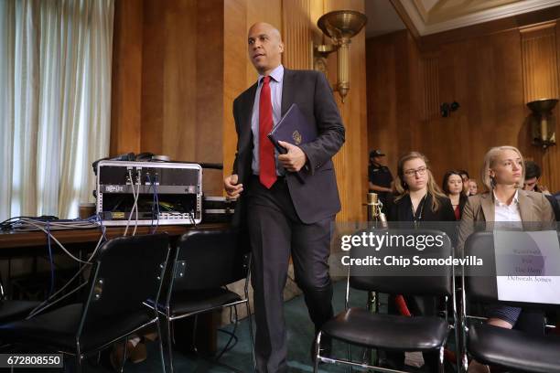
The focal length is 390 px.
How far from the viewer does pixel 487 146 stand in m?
6.83

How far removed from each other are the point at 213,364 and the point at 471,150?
642 centimetres

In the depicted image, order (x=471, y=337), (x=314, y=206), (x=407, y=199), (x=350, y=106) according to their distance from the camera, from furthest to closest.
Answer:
(x=350, y=106)
(x=407, y=199)
(x=314, y=206)
(x=471, y=337)

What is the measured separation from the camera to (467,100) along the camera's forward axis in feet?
23.1

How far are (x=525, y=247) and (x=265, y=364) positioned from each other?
45.5 inches

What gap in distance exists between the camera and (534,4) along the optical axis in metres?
6.45

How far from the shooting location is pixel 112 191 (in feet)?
5.57

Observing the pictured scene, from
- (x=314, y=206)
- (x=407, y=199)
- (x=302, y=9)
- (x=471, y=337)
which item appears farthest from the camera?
(x=302, y=9)

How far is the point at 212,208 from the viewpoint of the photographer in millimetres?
2084

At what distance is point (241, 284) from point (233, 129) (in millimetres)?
1096

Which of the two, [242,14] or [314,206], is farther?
[242,14]

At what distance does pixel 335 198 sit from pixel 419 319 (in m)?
0.57

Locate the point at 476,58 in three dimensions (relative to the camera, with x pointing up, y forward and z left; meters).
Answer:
(2.28, 6.97, -3.50)

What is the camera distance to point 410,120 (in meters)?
6.88

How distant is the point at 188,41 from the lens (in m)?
2.87

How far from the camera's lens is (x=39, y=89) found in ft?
8.63

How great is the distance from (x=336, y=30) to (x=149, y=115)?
1.94 m

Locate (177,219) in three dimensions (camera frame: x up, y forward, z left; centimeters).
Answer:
(-16, 183, 48)

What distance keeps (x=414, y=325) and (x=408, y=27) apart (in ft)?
21.6

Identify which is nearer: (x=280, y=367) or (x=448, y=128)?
(x=280, y=367)

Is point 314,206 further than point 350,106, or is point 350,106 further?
point 350,106

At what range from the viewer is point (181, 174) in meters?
1.86

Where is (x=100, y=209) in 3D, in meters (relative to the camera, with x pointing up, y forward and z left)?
(-0.10, 1.68, 0.77)
